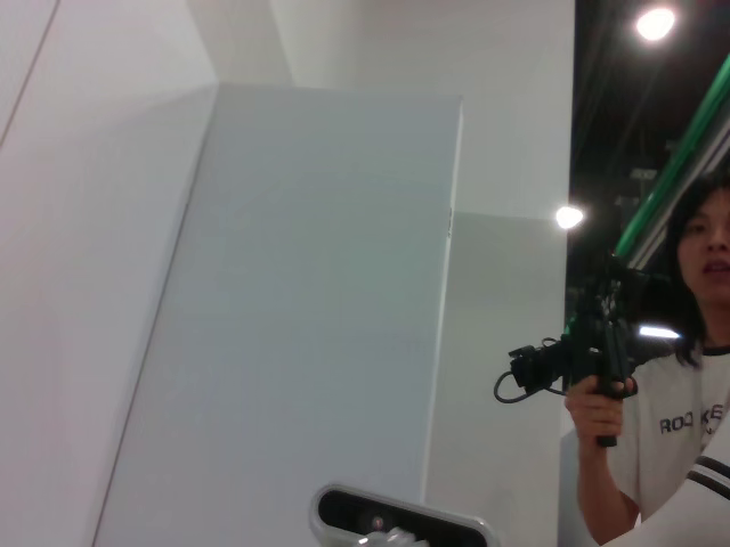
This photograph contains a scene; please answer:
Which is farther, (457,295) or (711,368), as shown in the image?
(457,295)

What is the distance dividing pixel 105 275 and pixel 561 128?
1.870m

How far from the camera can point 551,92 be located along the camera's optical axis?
2.391m

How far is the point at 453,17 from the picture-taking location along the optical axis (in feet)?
8.454

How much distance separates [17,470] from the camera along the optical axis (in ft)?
2.210

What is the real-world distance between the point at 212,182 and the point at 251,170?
0.195ft

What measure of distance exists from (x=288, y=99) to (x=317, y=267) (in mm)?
297

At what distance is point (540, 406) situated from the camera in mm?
1929

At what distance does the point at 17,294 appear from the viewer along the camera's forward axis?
64.7cm

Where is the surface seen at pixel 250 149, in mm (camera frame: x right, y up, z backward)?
(-160, 191, -1042)

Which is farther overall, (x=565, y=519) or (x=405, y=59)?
(x=405, y=59)

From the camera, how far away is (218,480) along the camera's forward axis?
84.3 cm

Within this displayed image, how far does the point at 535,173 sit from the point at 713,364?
125.4cm

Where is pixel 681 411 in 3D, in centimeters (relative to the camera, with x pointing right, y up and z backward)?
(51.7, -21.6, -112.0)

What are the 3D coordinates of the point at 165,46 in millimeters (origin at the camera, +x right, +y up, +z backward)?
(-248, 300, -909)

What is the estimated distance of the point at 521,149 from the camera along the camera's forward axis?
2.300 metres

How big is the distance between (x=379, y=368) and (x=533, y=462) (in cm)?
114.8

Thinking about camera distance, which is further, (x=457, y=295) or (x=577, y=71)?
(x=577, y=71)

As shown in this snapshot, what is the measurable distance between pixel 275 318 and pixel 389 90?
1.709 m

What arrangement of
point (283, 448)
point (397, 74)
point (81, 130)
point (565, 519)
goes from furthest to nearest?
point (397, 74) → point (565, 519) → point (283, 448) → point (81, 130)

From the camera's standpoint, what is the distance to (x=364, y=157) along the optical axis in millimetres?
1017

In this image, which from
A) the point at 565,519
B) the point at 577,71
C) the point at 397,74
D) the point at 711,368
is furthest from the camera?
the point at 577,71

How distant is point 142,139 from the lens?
2.834 feet
